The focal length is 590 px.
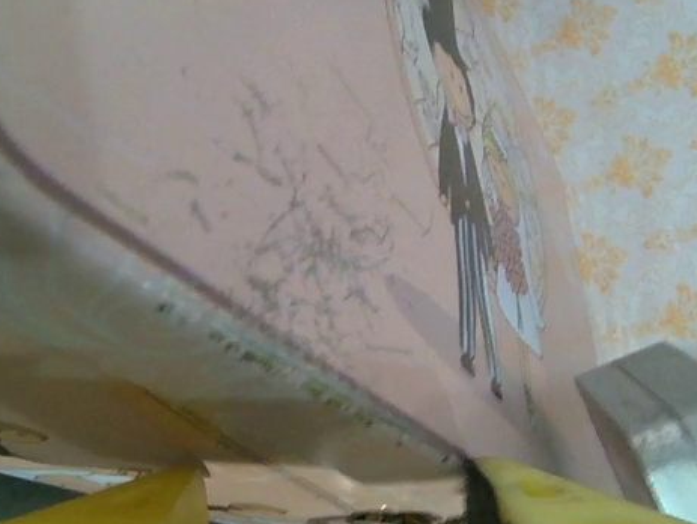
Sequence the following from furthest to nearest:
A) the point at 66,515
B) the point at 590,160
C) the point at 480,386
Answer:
1. the point at 590,160
2. the point at 480,386
3. the point at 66,515

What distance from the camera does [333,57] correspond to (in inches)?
3.60

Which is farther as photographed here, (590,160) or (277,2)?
(590,160)

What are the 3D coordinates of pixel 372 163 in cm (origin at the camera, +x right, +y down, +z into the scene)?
(0.4, -1.5, 9.4)

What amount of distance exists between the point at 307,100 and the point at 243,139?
18 millimetres

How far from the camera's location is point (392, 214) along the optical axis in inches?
3.73

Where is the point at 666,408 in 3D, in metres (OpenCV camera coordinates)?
(0.060, 0.028, 0.113)

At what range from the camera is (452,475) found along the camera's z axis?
0.095 m

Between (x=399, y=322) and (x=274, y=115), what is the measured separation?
0.035 m

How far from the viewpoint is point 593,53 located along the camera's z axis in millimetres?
560

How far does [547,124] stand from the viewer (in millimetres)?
588

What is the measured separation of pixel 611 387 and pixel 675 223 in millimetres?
468

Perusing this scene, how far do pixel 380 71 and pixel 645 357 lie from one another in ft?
0.291

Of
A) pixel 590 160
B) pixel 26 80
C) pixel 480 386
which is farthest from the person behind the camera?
pixel 590 160

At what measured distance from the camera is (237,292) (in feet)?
0.195

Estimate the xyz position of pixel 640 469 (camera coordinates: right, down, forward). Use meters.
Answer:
(0.055, 0.039, 0.112)

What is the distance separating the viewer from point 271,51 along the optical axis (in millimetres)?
77

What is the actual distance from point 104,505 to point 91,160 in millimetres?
49

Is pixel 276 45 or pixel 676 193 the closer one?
pixel 276 45

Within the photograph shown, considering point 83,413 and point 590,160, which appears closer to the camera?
point 83,413

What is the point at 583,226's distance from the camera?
57.3cm

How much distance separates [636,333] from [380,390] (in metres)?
0.544

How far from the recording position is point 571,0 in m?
0.568
